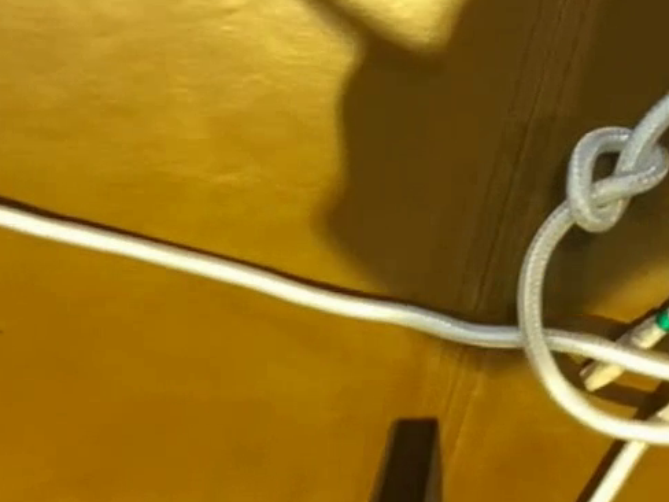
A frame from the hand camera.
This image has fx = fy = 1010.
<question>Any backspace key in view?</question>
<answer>nope</answer>
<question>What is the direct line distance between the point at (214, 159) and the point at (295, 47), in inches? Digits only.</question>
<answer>1.5</answer>
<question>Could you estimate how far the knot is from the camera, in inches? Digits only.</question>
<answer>10.0</answer>
